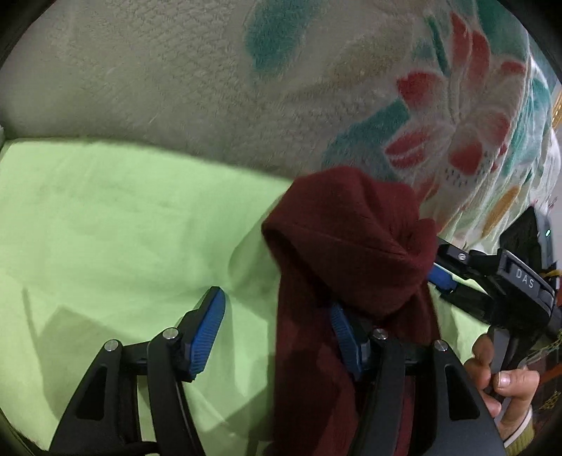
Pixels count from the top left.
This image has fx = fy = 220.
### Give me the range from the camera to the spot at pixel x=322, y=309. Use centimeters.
11.4 centimeters

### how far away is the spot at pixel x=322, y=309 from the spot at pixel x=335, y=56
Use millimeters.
160 millimeters

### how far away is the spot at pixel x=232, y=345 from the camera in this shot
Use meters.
0.102 meters

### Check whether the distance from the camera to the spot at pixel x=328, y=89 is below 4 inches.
no

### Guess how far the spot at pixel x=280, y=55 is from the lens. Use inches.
3.9 inches

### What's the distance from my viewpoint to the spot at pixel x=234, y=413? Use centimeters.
8.3 centimeters

